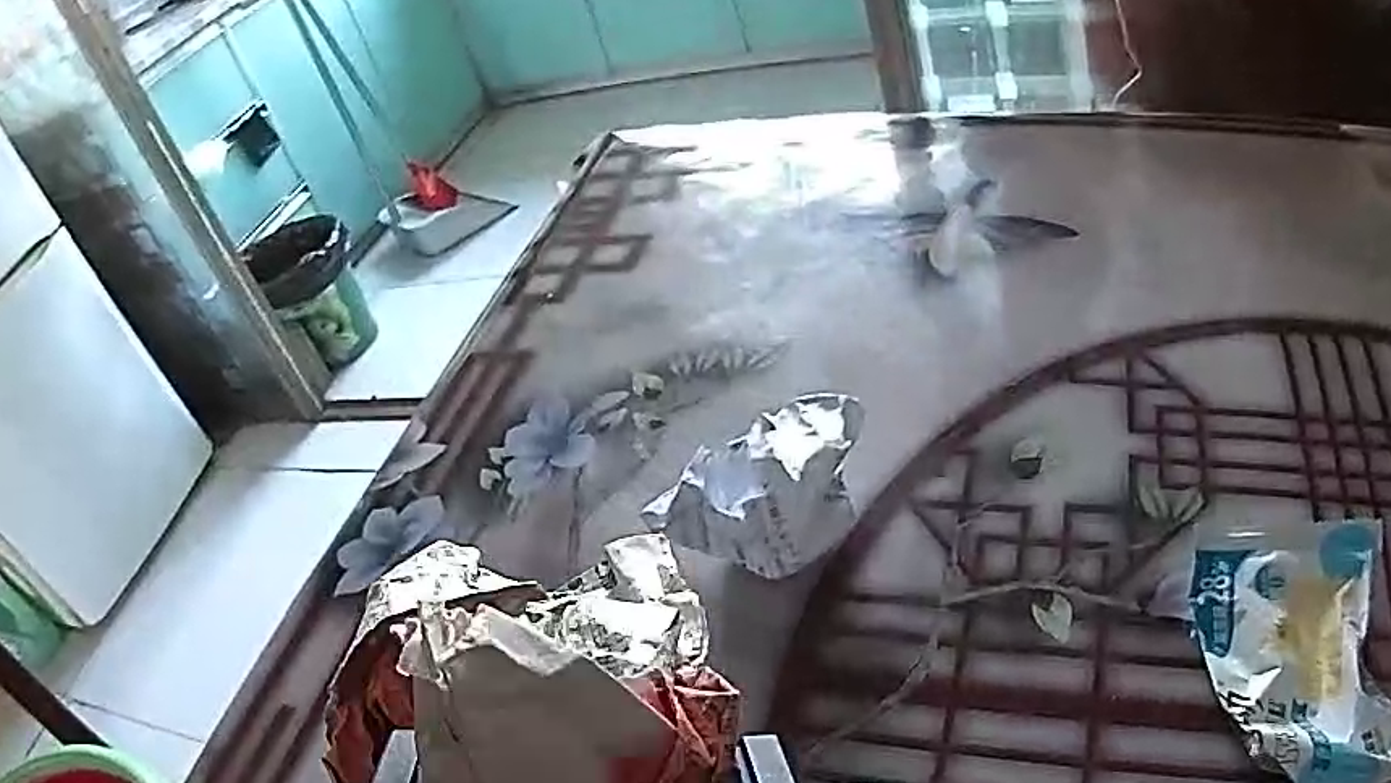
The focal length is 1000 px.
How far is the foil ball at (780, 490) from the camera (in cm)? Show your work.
True span ~ 5.4 cm
Edge pixels: (729, 439), (833, 543)
Span in pixels = sqrt((833 - 729)**2 + (543 - 439)**2) = 147 px
Depth = focal length * true span / span in pixels = 1000 * 5.4 / 147 = 36.7 cm
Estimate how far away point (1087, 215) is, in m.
0.468
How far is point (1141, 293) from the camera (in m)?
0.415
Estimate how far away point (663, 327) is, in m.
0.512
